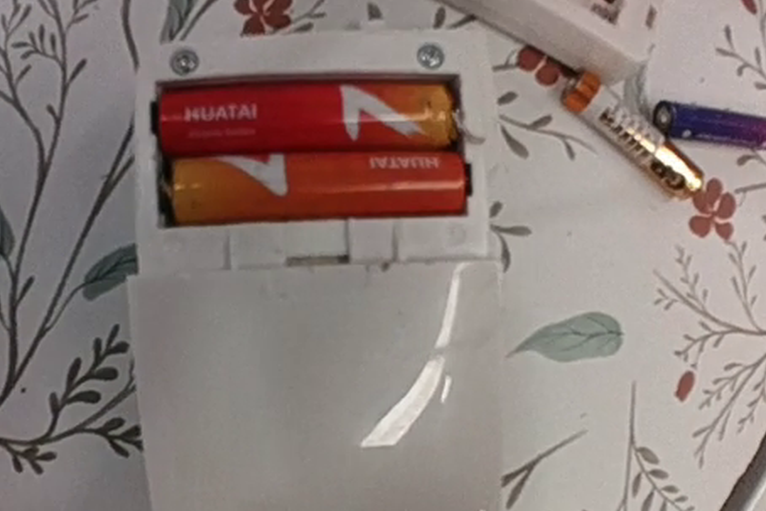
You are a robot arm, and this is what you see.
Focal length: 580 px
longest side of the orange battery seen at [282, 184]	4.2 centimetres
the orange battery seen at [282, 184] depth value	7.8 centimetres
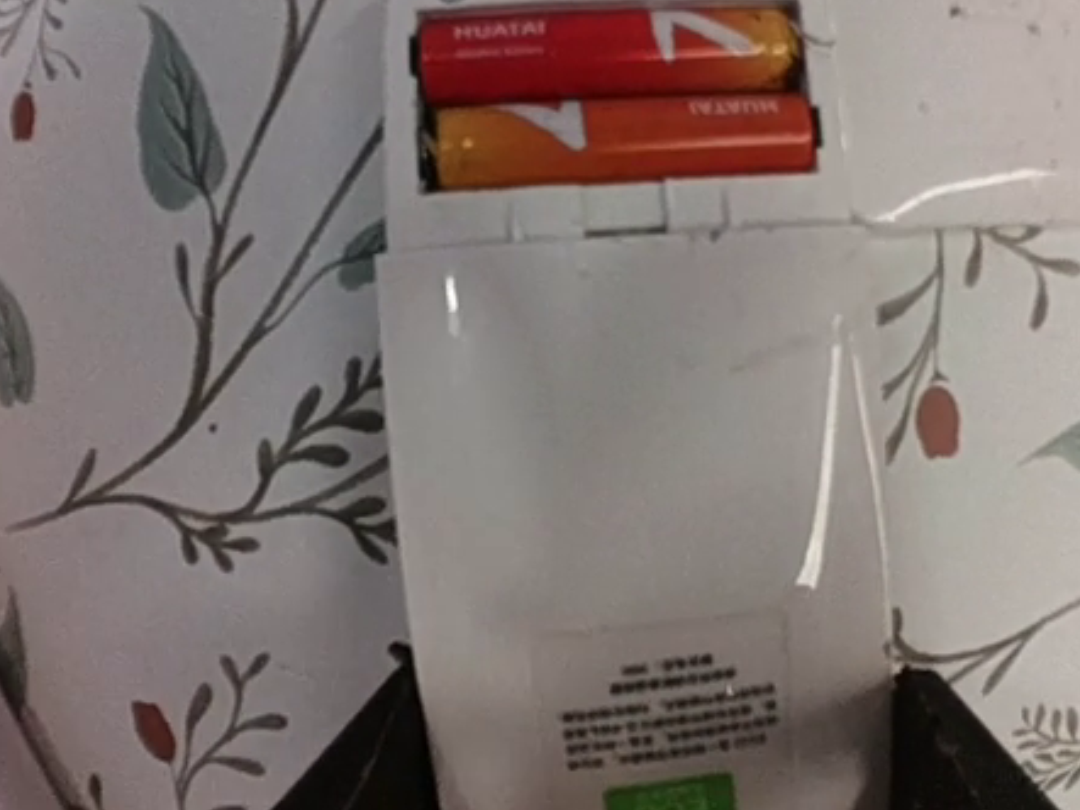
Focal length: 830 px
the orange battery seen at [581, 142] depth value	9.1 centimetres
